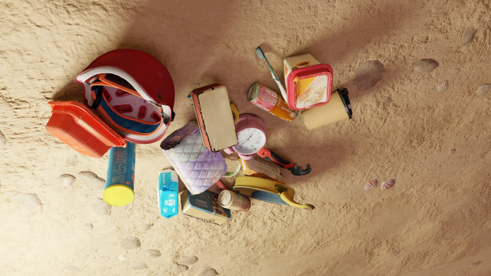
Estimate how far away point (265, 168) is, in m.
1.098
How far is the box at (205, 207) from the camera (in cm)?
115.1
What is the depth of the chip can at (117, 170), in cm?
90.3
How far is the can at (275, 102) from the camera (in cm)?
96.6
